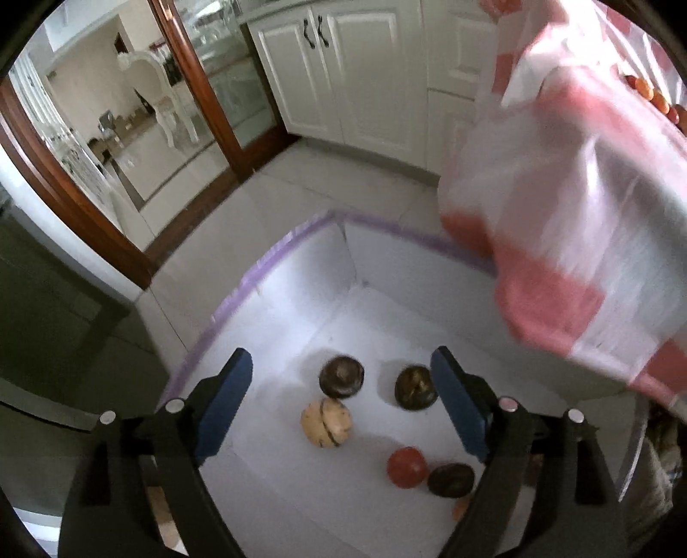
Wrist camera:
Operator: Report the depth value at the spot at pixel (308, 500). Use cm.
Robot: 18.9 cm
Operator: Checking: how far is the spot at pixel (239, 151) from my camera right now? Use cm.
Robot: 118.8 cm
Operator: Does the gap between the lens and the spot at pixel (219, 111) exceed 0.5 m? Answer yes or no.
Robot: yes
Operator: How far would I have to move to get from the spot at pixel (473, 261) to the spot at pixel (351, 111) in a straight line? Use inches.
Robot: 37.3 in
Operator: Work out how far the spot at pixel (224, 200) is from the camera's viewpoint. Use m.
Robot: 1.191 m
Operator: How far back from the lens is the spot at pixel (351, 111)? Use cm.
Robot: 85.5 cm
